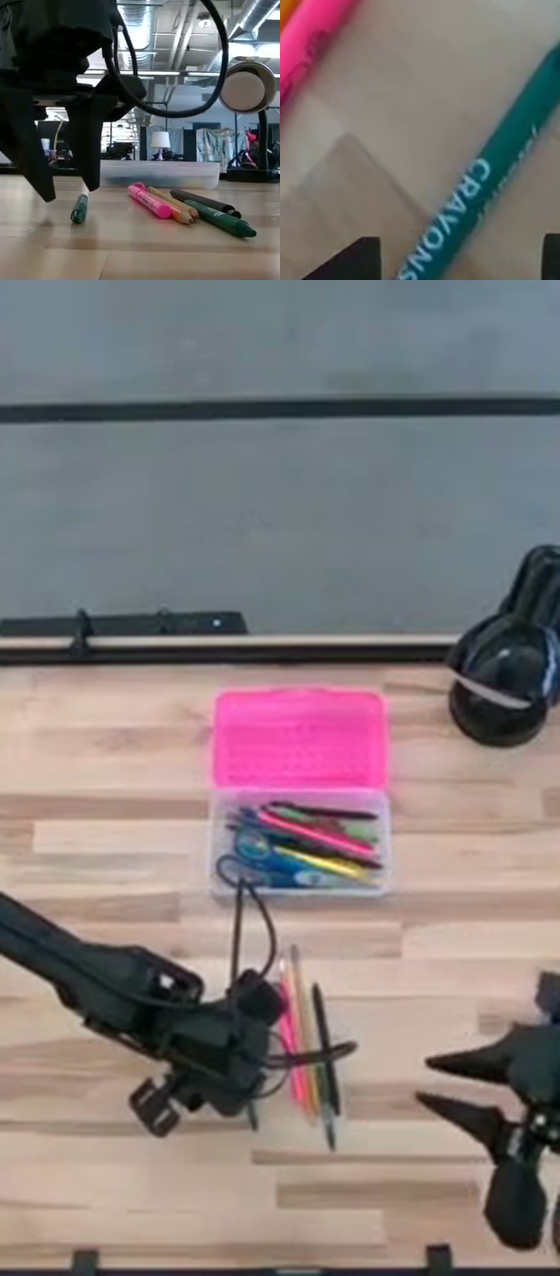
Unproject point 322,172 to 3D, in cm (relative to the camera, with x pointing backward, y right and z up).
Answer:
(-12.7, -2.3, -0.8)

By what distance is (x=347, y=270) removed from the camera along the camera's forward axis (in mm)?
86

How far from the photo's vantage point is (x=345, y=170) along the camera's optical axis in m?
0.126

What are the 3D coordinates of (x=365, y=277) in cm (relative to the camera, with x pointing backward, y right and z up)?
(-8.7, -0.9, -2.2)

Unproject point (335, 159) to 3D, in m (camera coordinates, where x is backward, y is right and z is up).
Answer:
(-0.127, -0.020, -0.005)

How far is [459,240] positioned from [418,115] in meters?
0.030

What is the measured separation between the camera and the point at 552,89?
0.381ft

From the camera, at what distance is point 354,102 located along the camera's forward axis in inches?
5.01

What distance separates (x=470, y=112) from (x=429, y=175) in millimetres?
17

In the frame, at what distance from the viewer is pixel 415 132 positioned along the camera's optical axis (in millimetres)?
124

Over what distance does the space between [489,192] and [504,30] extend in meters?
0.037

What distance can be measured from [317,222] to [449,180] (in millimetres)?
32

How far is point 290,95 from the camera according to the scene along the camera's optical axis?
0.426 feet

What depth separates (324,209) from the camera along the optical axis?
0.413ft

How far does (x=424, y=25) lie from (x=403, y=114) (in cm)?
2.1

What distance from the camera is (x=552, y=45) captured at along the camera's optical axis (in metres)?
0.121

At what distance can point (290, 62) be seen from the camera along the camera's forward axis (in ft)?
0.408

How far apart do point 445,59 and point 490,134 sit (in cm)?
2.0
